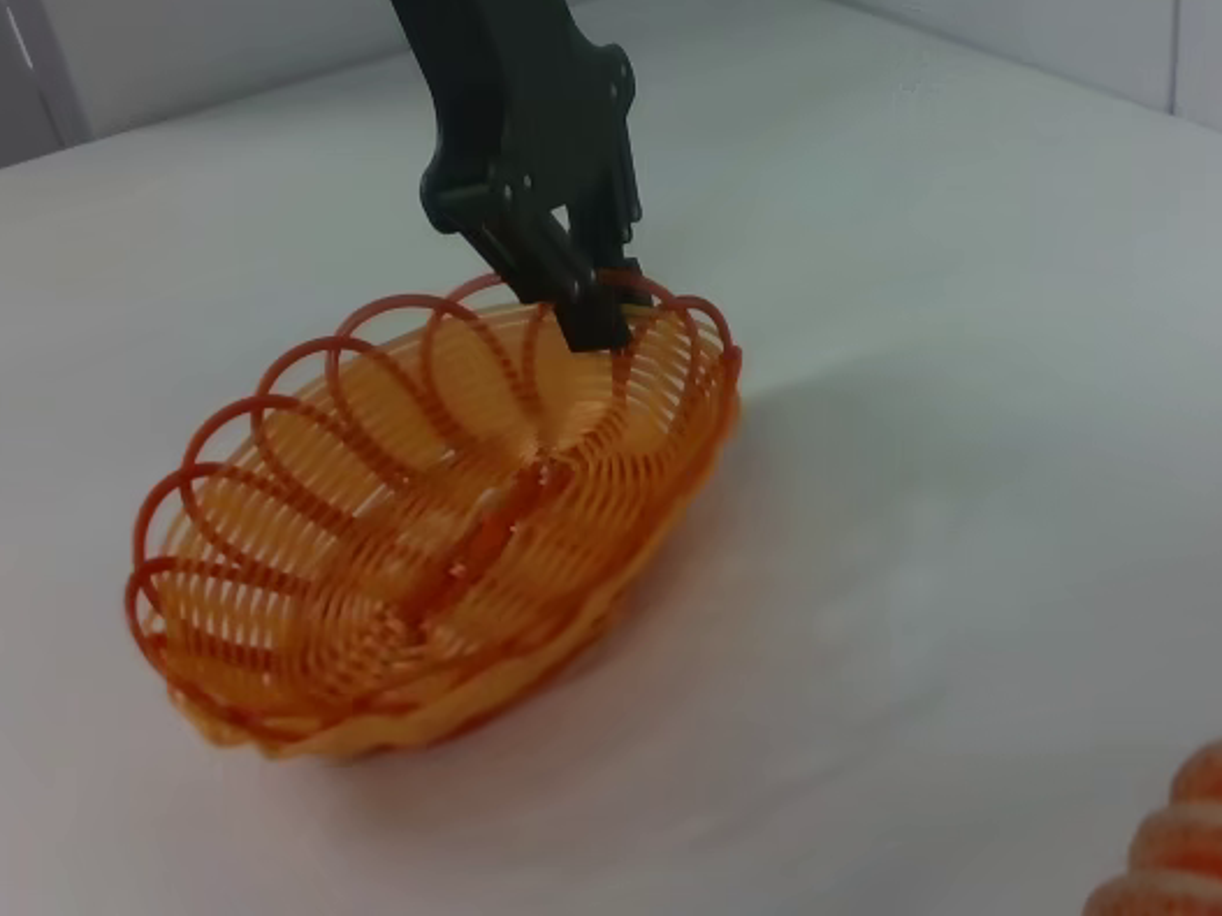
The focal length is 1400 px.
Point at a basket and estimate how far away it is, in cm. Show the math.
Position in the image: (425, 522)
Edge pixels: (188, 715), (674, 295)
Apparent span = √((674 - 188)² + (715 - 295)²) = 642 px
Physical span ≈ 17.4 cm
Depth = focal length · physical span / apparent span = 1400 · 17.4 / 642 = 37.9 cm
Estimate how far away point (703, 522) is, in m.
0.393
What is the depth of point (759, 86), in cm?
69.6
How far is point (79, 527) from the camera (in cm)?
43.9
